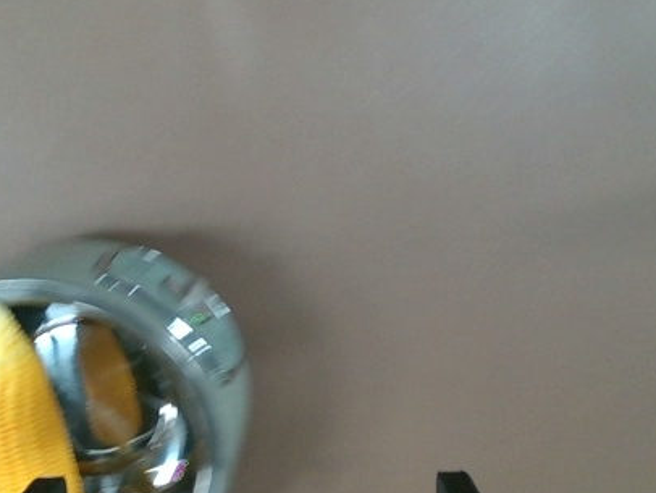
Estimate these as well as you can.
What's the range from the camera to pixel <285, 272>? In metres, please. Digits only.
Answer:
0.505
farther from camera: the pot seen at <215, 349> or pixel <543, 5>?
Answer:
pixel <543, 5>
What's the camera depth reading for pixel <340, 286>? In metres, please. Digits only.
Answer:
0.509
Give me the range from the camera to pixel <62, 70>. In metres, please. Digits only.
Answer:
0.468
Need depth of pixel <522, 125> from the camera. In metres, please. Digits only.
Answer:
0.491
